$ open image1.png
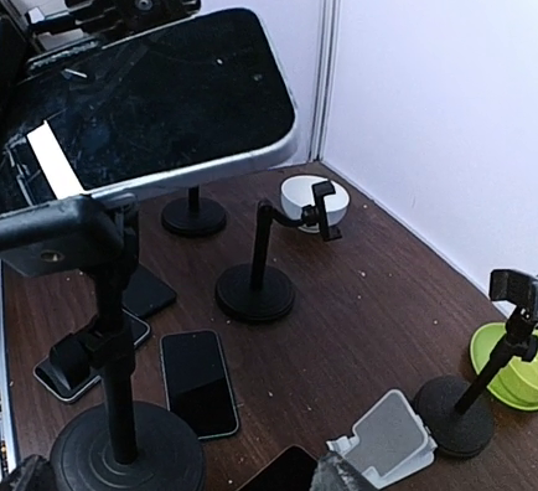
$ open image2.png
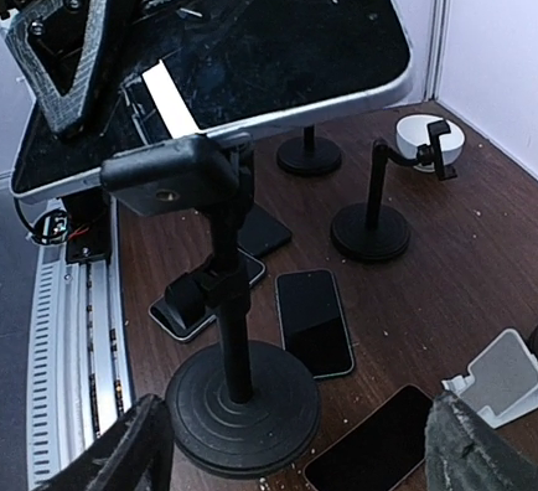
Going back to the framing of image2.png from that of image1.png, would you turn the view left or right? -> left
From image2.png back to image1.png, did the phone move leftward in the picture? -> yes
